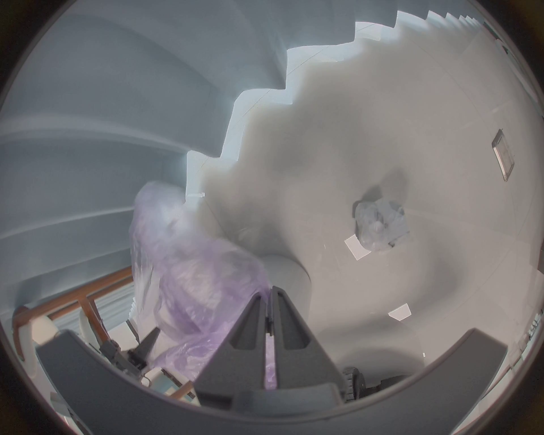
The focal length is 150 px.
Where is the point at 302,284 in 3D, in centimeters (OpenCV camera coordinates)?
(6.9, 14.0, 29.3)

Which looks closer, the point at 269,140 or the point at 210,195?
the point at 269,140

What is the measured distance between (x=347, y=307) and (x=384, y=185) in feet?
0.981

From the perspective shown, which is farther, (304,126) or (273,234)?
(273,234)

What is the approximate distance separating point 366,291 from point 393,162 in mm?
290

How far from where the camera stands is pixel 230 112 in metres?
0.295

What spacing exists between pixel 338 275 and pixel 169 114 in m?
0.456

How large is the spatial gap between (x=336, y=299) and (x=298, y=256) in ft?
0.492

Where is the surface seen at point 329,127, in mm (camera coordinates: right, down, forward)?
(122, -191, 260)

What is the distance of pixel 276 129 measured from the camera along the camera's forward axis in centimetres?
30.2

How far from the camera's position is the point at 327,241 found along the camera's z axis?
304 millimetres

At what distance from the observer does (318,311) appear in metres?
0.338

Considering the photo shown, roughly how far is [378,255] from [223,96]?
1.586ft

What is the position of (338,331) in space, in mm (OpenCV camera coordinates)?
(191, 316, 324)

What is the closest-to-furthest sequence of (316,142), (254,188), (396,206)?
(396,206)
(316,142)
(254,188)

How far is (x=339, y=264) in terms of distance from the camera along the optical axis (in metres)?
0.300

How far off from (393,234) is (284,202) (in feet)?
0.729

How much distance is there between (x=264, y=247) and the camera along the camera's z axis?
1.197 feet

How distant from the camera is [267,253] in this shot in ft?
1.193

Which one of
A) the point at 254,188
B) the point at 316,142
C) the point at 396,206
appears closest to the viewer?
the point at 396,206

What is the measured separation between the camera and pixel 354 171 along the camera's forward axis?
0.852 ft

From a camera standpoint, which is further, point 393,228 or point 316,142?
point 316,142

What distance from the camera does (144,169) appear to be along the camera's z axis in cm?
26.5
